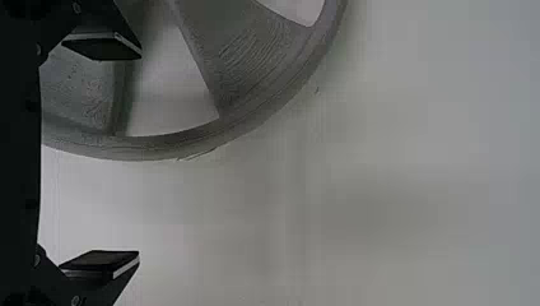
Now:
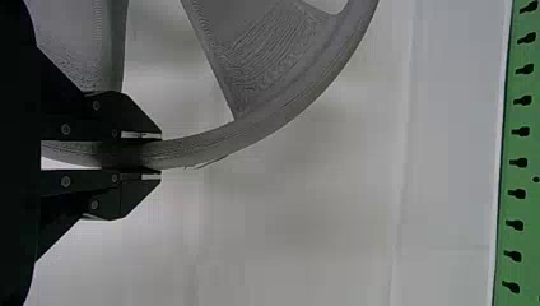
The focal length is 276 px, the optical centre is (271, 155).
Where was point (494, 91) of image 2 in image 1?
out of view
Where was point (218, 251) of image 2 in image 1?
[321, 283]
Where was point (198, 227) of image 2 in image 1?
[288, 250]
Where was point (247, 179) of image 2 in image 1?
[352, 172]
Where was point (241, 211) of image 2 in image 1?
[348, 220]
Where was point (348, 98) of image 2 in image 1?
[493, 30]
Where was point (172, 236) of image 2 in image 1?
[254, 265]
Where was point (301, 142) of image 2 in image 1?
[426, 107]
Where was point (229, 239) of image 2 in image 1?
[335, 263]
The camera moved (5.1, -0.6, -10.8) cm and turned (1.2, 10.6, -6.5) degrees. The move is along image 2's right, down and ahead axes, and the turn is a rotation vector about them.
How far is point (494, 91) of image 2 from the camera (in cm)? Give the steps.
In image 1: out of view, so can't triangulate
Depth ~ 45.7 cm
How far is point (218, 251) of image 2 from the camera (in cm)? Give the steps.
In image 1: (321, 283)
Lens distortion: small
Corrected for the turn = (321, 283) rotated by (-1.2, -10.6, 6.5) degrees = (255, 291)
Shift in y = 291 - 251 = 40 px
Pixels from centre = 291 - 155 = 136 px
Depth = (focal length * move down - pixels from centre * move ahead) / shift = (276 * (-0.6) - 136 * (-10.8)) / 40 = (-165.6 - (-1468.8)) / 40 = 1303.2 / 40 = 32.6 cm
